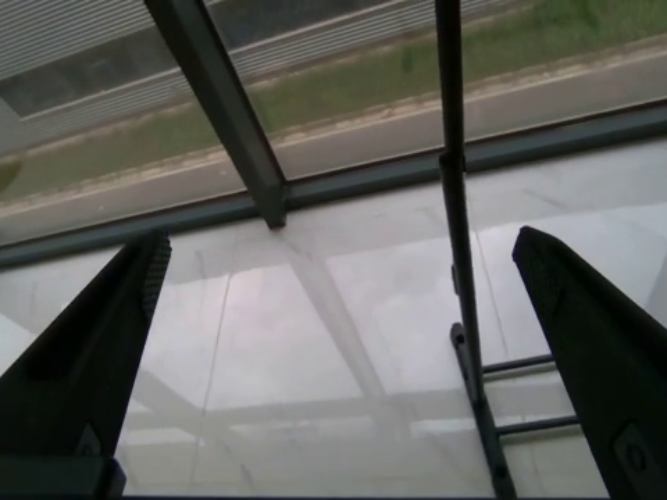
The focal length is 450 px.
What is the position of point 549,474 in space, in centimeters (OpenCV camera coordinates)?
(36.0, 37.6, 77.9)

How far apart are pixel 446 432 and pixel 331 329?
0.995 ft

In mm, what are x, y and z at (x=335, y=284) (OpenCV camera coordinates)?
(3, 80, 1056)

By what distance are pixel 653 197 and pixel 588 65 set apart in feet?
1.084

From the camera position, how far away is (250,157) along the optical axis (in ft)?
3.466

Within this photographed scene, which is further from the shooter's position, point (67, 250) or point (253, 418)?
point (67, 250)

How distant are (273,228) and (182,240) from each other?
0.291m

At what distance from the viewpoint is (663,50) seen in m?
1.039

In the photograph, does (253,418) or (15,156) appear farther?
(15,156)

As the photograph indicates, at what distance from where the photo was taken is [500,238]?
1.027 meters

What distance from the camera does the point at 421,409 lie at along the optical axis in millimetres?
866

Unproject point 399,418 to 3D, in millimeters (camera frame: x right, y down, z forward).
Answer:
(122, 318, 860)

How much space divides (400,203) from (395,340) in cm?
37.4

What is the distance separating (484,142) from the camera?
1.161m

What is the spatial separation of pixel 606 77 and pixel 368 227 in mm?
637

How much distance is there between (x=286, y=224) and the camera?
1213 millimetres

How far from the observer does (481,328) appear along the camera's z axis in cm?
92.4

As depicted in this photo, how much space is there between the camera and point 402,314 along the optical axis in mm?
973

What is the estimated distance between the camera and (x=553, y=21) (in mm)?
1007

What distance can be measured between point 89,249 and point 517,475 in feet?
4.457

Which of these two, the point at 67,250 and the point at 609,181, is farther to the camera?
the point at 67,250
